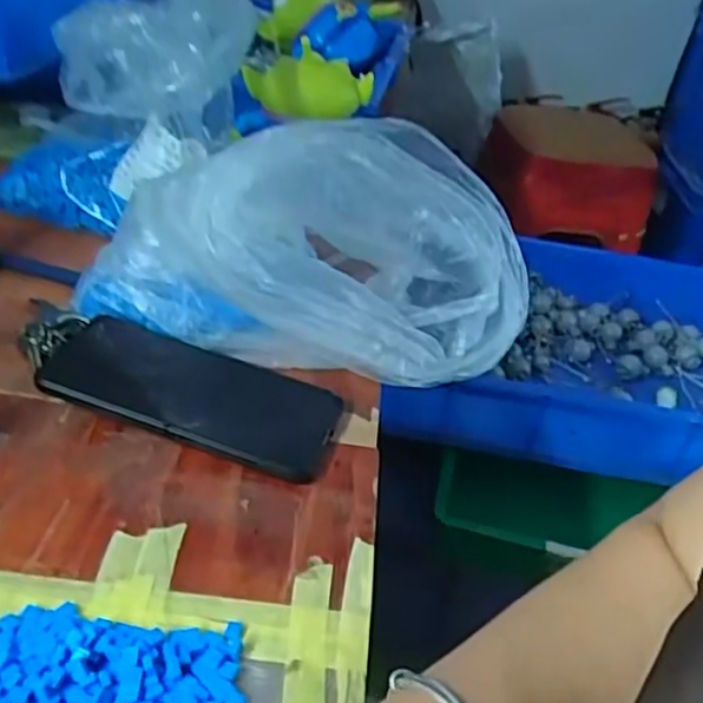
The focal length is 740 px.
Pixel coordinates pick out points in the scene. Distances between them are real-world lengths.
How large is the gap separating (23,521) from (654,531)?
309 millimetres

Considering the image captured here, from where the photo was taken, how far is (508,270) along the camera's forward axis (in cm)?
53.9

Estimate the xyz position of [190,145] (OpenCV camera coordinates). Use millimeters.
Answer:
(-128, -163, 586)

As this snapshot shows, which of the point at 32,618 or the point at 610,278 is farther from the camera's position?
the point at 610,278

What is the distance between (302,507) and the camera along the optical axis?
409mm

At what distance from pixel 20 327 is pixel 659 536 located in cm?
43.4

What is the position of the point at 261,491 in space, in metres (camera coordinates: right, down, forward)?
(-0.051, 0.079, 0.416)

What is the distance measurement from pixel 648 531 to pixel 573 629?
68mm

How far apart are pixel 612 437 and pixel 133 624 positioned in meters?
0.71

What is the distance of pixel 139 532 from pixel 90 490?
43 millimetres

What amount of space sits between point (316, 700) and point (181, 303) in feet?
0.91

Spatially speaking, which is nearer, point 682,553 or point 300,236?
point 682,553

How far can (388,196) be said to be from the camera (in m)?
0.53

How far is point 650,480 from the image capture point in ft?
3.04

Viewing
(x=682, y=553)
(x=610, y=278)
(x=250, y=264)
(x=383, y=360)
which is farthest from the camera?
(x=610, y=278)

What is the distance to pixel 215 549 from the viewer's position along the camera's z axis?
0.38 m

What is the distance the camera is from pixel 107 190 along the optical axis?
64.1cm

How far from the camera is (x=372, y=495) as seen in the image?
42.5cm

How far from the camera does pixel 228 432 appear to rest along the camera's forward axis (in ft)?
1.64

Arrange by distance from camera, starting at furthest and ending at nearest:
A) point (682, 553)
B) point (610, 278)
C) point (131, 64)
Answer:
point (610, 278) → point (131, 64) → point (682, 553)

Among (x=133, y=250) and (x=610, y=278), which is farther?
(x=610, y=278)

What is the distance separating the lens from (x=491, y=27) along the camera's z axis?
8.480 ft

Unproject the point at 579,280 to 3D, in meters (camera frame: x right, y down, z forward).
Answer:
(0.382, -0.119, 1.239)
